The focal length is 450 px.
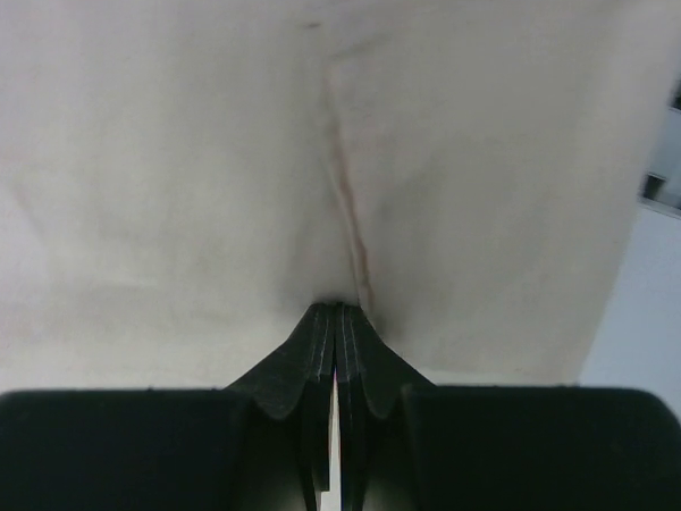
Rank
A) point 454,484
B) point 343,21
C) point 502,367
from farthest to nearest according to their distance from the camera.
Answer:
point 502,367
point 343,21
point 454,484

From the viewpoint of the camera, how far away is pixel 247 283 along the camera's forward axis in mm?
141

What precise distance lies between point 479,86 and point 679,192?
9.1cm

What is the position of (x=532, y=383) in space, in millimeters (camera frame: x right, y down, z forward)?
(72, 48, 166)

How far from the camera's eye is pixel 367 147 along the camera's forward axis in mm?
124

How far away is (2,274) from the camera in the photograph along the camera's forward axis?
5.30 inches

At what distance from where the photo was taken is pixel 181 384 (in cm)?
15.7

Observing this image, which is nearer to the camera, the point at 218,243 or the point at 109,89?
the point at 109,89

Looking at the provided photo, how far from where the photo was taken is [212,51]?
11.2 cm

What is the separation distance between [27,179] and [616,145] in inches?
6.62

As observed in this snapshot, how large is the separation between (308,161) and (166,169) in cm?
4.0

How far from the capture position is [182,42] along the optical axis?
11.1 cm

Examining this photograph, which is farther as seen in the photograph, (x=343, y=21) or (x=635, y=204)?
(x=635, y=204)

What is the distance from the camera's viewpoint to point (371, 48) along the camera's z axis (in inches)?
4.48

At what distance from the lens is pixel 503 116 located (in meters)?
0.12

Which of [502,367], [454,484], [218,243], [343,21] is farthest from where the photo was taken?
[502,367]

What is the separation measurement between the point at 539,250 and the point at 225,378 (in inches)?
4.48

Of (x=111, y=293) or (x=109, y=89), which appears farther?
(x=111, y=293)

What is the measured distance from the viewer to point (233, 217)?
0.13 m

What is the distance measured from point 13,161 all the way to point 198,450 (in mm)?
128

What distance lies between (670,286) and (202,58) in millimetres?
164

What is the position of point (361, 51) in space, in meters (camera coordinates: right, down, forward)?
(0.005, -0.052, 0.114)

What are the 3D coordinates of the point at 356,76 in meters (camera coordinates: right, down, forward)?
(0.004, -0.047, 0.116)
